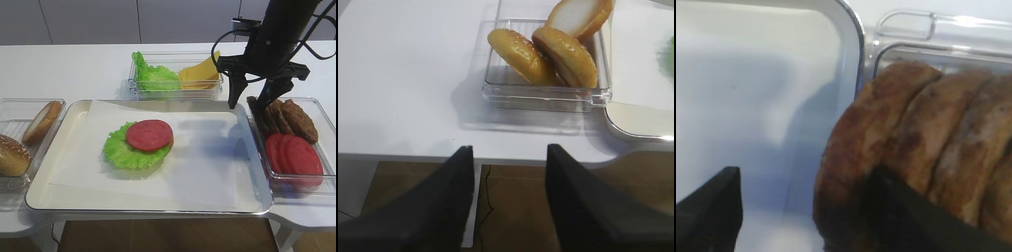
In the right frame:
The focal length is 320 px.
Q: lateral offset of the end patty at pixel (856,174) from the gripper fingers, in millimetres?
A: right: 17 millimetres
